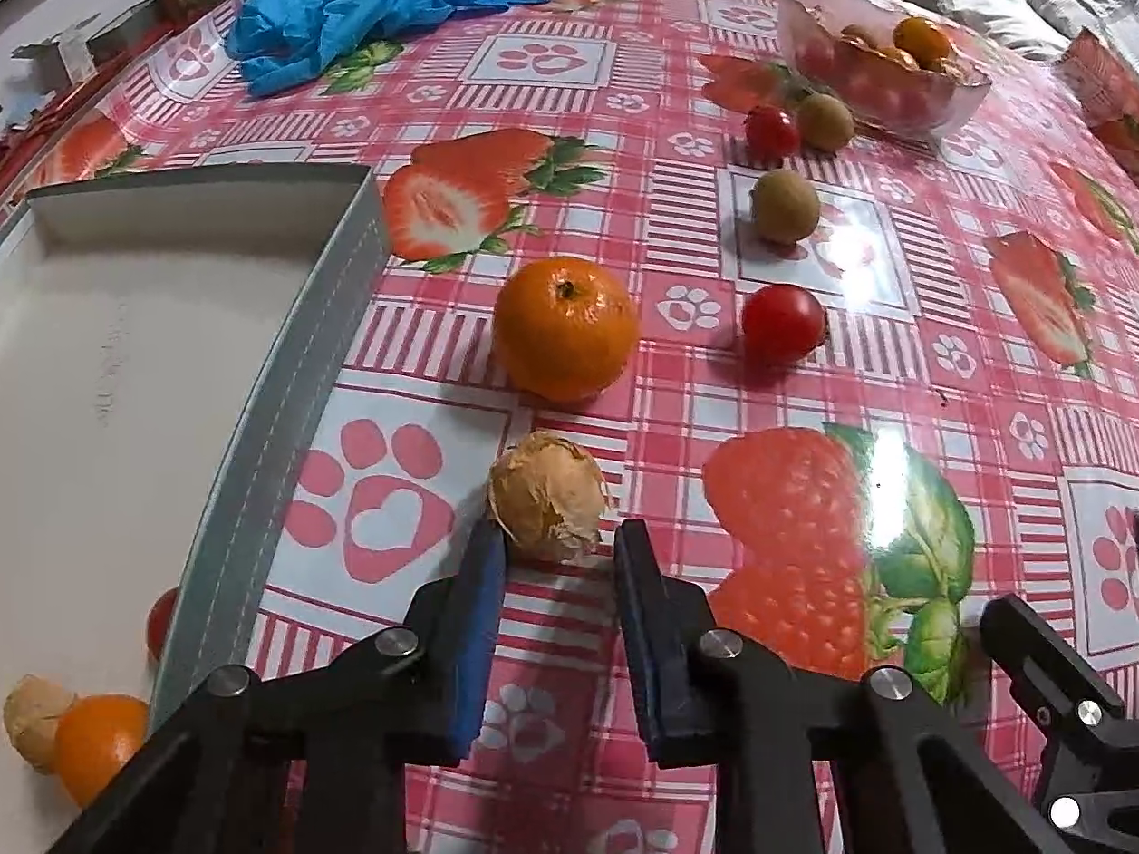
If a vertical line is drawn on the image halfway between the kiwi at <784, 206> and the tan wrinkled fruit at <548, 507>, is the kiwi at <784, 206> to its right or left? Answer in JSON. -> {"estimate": "right"}
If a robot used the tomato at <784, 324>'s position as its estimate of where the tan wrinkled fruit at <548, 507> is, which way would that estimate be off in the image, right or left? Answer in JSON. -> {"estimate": "right"}
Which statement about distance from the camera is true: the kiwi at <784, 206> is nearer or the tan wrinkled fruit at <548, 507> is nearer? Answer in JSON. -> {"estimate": "the tan wrinkled fruit is nearer"}
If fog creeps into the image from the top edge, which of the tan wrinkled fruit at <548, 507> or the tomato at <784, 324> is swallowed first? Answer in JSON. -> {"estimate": "the tomato"}
